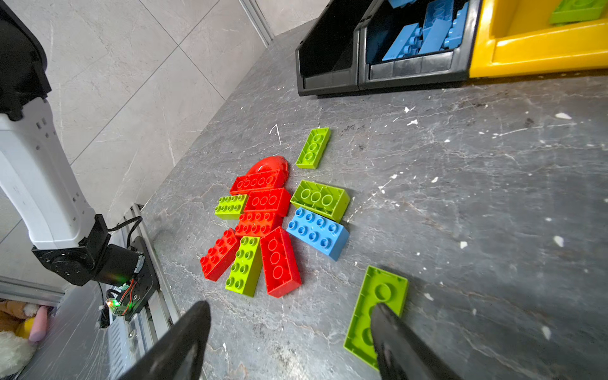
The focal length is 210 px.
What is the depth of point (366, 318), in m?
0.170
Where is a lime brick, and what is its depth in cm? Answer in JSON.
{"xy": [315, 144], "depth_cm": 31.1}
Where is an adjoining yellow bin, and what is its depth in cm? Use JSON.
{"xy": [520, 45], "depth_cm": 18.1}
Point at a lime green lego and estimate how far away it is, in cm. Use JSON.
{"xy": [241, 282], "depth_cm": 24.3}
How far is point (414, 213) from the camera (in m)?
0.200
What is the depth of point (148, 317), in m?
0.345
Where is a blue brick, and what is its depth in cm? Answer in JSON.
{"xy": [326, 235], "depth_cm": 21.8}
